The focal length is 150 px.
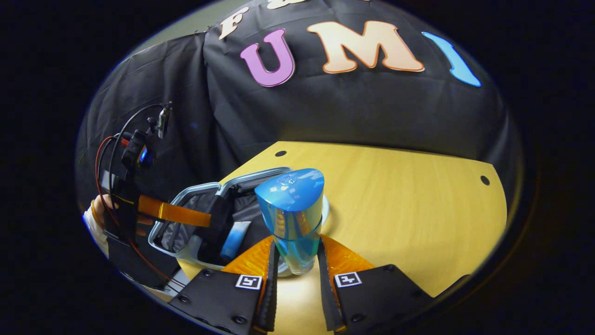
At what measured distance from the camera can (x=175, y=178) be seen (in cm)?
70.2

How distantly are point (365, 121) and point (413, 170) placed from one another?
10.56 inches

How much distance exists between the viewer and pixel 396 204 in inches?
11.67

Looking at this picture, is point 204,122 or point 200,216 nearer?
point 200,216

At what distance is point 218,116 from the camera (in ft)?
2.638

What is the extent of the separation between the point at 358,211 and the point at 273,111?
62.5 cm

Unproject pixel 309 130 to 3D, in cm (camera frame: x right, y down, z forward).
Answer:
(5.7, -21.6, 65.5)

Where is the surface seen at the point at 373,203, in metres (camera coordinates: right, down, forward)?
(0.186, 0.085, 0.323)

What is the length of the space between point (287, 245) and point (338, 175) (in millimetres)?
387

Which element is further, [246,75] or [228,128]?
[228,128]

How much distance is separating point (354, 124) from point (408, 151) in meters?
0.247

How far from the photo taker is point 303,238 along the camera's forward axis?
8.9 centimetres

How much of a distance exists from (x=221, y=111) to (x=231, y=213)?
2.530ft

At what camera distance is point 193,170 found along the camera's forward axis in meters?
0.819

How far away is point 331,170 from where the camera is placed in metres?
0.488

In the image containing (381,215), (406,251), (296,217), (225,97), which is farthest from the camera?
(225,97)

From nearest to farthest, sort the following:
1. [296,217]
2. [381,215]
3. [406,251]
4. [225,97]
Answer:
[296,217], [406,251], [381,215], [225,97]

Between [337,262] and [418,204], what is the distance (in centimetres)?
32.5

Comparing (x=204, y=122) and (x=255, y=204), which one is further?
(x=204, y=122)

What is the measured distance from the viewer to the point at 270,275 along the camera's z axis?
0.071m

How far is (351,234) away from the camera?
0.892 feet

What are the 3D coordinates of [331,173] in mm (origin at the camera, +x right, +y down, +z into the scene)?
(110, 5, 470)

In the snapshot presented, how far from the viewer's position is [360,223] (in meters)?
0.288
